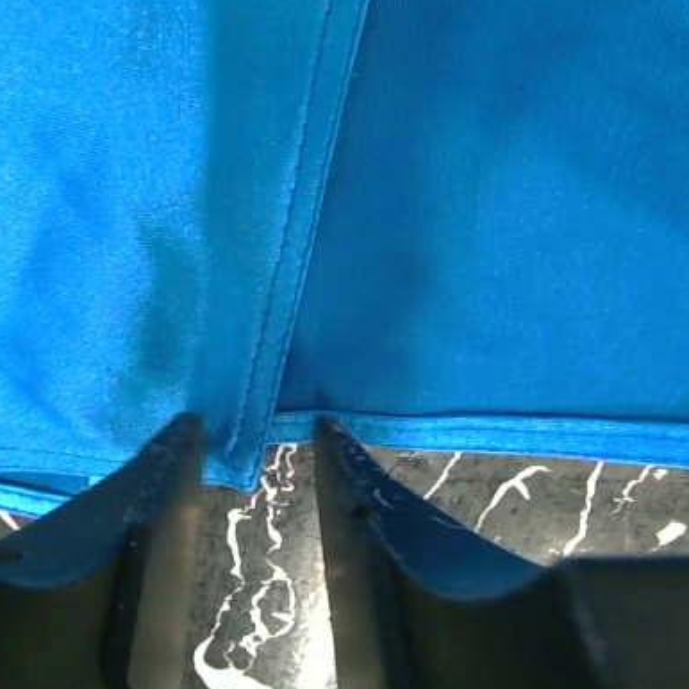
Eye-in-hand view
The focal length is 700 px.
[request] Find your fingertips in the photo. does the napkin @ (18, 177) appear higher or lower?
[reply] Higher.
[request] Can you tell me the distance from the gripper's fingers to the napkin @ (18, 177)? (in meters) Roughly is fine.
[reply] 0.07 meters.
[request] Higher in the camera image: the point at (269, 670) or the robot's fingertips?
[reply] The robot's fingertips.
